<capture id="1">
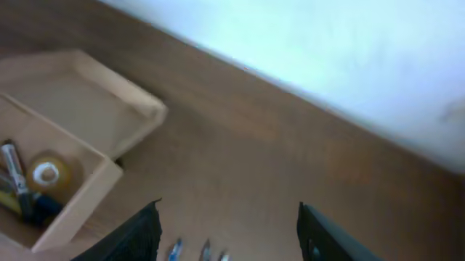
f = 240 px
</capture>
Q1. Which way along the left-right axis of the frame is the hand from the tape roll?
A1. right

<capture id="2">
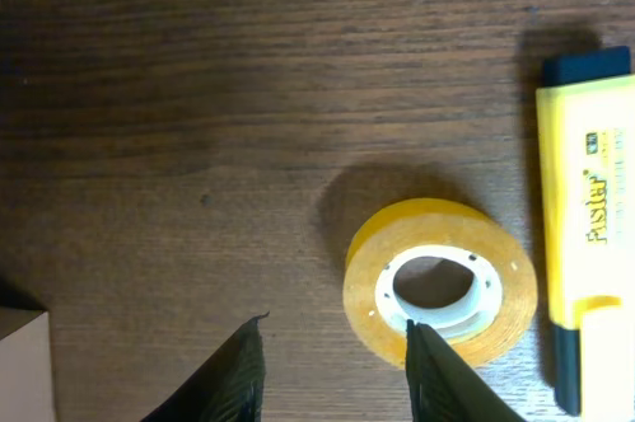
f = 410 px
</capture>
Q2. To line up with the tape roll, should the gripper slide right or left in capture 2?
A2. right

